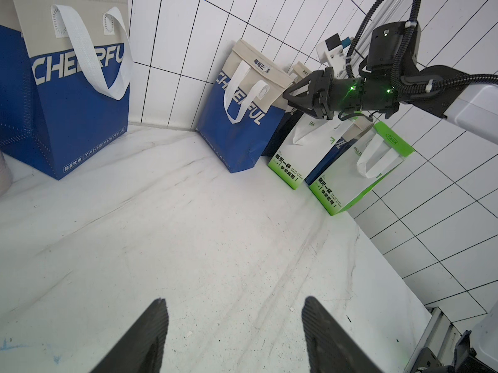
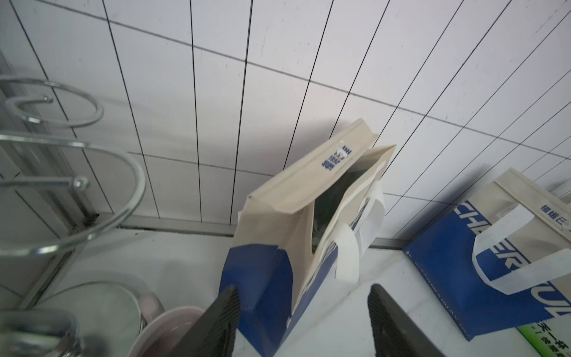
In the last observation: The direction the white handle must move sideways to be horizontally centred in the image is left.
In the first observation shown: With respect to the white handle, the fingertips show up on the right side of the frame.
